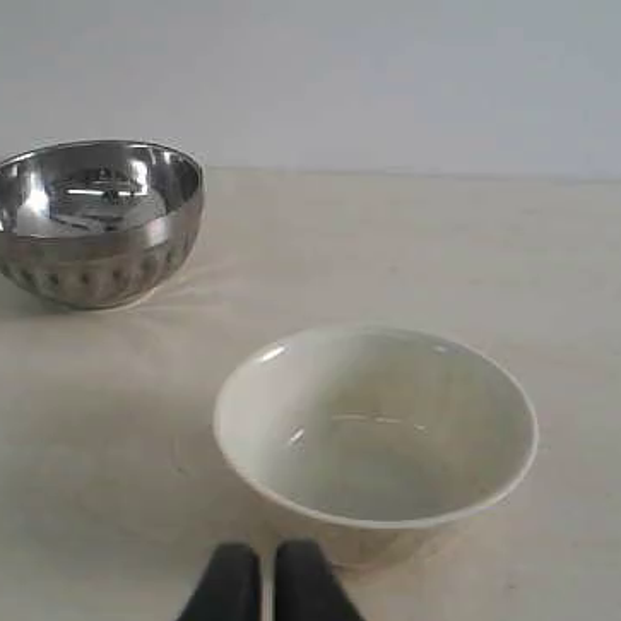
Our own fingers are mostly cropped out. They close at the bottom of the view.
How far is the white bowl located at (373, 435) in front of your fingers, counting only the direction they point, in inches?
10.7

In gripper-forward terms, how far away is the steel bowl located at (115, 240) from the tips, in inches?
13.7

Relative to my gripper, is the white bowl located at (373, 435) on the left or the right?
right

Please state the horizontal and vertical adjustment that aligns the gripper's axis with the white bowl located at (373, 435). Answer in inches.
right 2.0, then down 3.8

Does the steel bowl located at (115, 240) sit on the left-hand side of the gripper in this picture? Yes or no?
yes

